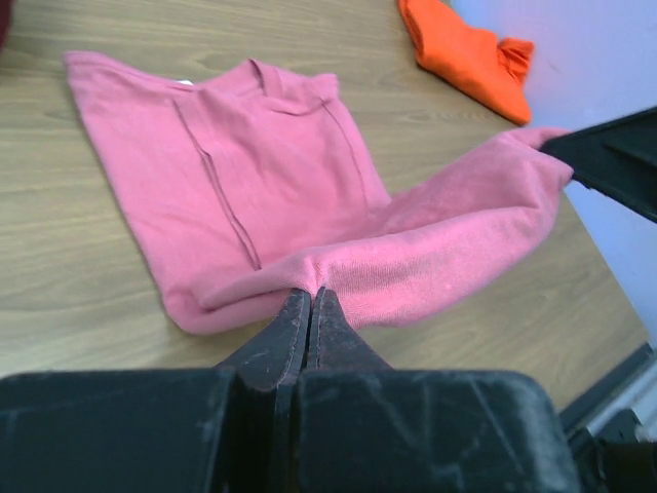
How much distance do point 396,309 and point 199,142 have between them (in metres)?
0.277

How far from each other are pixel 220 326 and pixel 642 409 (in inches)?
21.42

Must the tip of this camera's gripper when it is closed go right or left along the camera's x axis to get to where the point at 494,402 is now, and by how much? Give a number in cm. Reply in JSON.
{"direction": "right", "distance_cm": 1.9}

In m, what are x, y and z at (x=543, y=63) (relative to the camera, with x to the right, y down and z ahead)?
(0.365, -0.325, 0.683)

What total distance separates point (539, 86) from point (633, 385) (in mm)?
495

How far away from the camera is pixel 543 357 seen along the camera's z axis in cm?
46.2

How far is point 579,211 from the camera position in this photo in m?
0.661

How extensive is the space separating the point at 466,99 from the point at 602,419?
1.581 ft

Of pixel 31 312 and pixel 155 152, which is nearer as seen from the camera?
pixel 31 312

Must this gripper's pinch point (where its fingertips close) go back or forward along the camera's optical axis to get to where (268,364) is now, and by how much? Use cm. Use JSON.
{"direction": "back", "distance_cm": 7.0}

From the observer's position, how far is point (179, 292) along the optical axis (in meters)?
0.296

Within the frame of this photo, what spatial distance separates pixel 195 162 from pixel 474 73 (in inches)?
18.53

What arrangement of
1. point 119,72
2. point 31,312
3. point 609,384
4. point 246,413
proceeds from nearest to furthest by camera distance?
point 246,413 < point 31,312 < point 119,72 < point 609,384

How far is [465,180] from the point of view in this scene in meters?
0.240

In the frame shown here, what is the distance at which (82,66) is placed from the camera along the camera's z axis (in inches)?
13.05

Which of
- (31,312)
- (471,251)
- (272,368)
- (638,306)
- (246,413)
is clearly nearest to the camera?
(246,413)

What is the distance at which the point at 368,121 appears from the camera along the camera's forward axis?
1.622 ft

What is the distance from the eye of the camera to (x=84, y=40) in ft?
1.161

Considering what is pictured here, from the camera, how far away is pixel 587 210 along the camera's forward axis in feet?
2.140

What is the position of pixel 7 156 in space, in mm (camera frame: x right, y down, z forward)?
(-231, -68, 284)

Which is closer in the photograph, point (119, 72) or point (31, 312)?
point (31, 312)

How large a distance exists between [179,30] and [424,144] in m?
0.317

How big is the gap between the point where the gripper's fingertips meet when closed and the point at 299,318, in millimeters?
41

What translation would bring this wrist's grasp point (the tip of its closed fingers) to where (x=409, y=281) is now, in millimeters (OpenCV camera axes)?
(37, -4, 13)

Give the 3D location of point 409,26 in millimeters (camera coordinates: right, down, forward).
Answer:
(123, -358, 631)

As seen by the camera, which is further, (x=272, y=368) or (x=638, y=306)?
(x=638, y=306)

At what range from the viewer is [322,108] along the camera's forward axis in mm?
458
